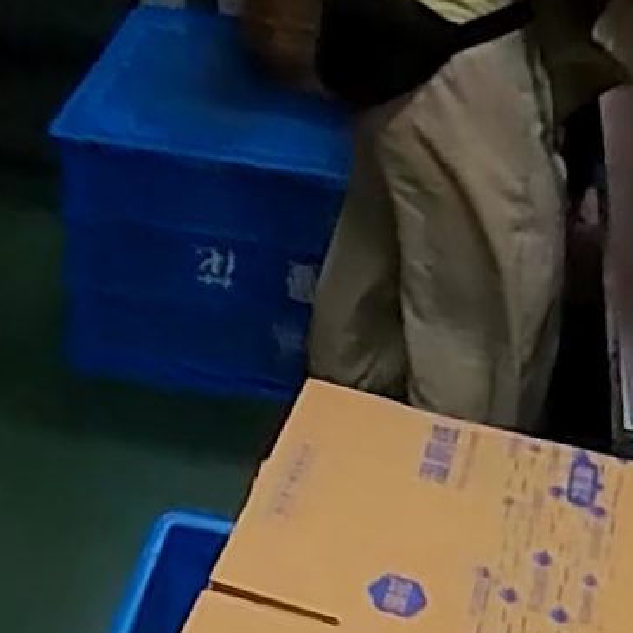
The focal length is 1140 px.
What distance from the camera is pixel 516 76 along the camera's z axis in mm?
1372

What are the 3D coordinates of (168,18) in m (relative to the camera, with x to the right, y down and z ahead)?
(-0.294, -0.578, 2.310)

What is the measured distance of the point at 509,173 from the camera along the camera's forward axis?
1425 mm

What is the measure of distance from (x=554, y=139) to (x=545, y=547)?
1047 mm

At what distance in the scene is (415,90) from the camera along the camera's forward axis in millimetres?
1420

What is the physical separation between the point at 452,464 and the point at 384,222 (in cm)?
107.5

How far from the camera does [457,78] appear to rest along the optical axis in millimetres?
1395

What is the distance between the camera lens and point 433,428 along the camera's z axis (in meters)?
0.543

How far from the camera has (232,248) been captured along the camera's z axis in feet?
6.425

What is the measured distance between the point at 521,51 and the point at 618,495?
932 millimetres

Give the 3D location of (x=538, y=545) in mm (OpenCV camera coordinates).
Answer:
(95, 98, 491)

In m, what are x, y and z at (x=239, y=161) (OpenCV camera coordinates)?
(-0.124, -0.240, 1.839)

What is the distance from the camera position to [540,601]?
0.462m

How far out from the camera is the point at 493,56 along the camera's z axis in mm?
1358

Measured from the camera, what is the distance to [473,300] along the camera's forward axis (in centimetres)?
153.5

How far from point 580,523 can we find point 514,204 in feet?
3.225

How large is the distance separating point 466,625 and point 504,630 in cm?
1.6
